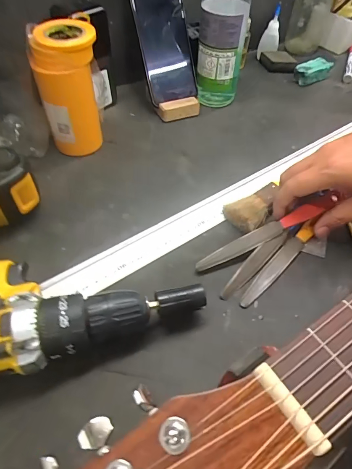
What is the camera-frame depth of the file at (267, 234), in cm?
33.0
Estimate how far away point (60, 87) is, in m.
0.35
